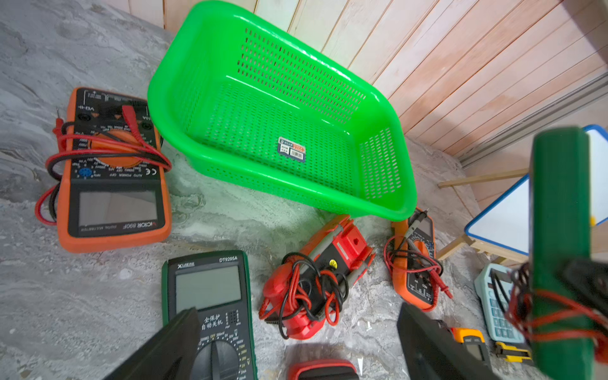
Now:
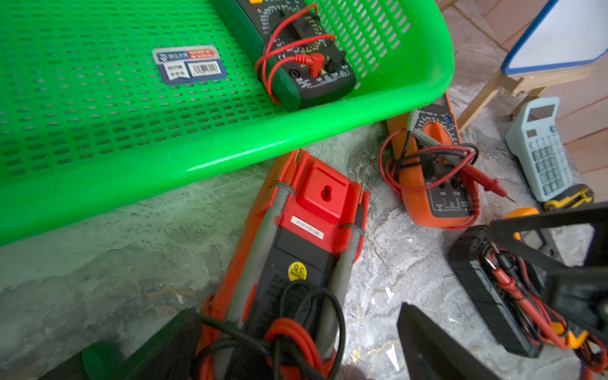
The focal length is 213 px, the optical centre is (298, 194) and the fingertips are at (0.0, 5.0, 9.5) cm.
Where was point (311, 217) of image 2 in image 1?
[345, 247]
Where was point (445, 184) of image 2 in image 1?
[419, 276]
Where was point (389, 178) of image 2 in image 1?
[387, 260]
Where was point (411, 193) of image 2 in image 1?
[397, 272]
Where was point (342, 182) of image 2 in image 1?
[364, 241]
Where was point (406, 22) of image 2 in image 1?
[400, 183]
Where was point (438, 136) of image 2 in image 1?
[420, 249]
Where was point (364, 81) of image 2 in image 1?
[373, 199]
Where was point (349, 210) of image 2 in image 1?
[363, 255]
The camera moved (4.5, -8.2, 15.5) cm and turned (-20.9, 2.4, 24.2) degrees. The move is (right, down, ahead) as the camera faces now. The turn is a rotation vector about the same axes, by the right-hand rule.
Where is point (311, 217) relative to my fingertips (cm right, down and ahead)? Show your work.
Match in image 1: (345, 247)
Lens distortion: small
Corrected for the turn = (345, 247) rotated by (20.9, -2.4, -24.2) degrees = (337, 149)
Shift in y = 149 − 217 = -68 px
Pixels from centre = 149 − 194 = -45 px
Depth = (focal length × move down − pixels from centre × move ahead) ÷ shift = (213 × (-8.2) − (-45) × 15.5) ÷ (-68) = (-1746.6 − (-697.5)) ÷ (-68) = -1049.1 ÷ (-68) = 15.4 cm
Right of the camera = (x − centre x) × depth ÷ focal length = (311 − 298) × 15.4 ÷ 213 = 0.9 cm
Down from the camera = (y − centre y) × depth ÷ focal length = (217 − 194) × 15.4 ÷ 213 = 1.7 cm
From the fingertips = (right, down, depth) − fingertips = (0.9, 1.7, 15.4) − (0.0, 5.0, 9.5) = (0.9, -3.3, 5.9) cm
Would closing now pinch that exact spot? no
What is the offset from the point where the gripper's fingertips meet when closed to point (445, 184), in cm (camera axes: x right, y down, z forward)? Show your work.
Match in image 1: (419, 276)
Lens distortion: small, but non-square pixels can throw off triangulation
Estimated depth ≈ 21.3 cm
Right of the camera = (x − centre x) × depth ÷ focal length = (445 − 298) × 21.3 ÷ 213 = 14.7 cm
Down from the camera = (y − centre y) × depth ÷ focal length = (184 − 194) × 21.3 ÷ 213 = -1.0 cm
From the fingertips = (right, down, depth) − fingertips = (14.7, -1.0, 21.3) − (0.0, 5.0, 9.5) = (14.7, -6.0, 11.8) cm
Would closing now pinch that exact spot? no
